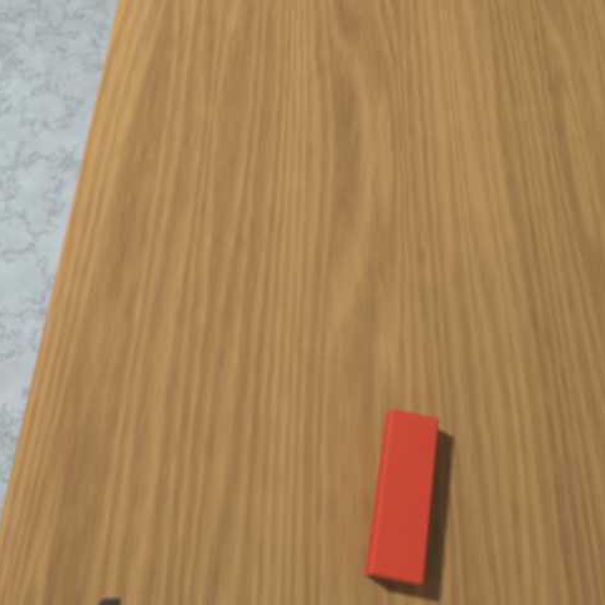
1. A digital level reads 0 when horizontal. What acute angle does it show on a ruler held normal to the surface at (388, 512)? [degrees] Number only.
90
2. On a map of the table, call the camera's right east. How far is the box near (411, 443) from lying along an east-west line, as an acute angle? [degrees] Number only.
79
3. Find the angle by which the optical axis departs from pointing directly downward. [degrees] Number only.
25
